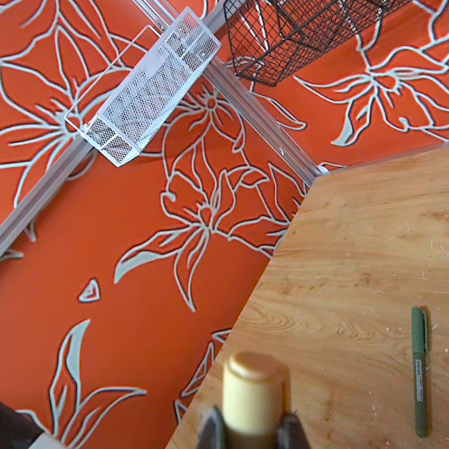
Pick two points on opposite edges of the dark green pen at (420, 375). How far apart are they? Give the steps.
Actual size ≈ 13.4 cm
Opposite edges: (418, 307), (422, 436)
Size in pixels = √((422 - 418)² + (436 - 307)²) = 129 px
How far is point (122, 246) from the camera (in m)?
0.772
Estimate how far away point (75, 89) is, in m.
0.758
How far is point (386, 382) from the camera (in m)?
0.481
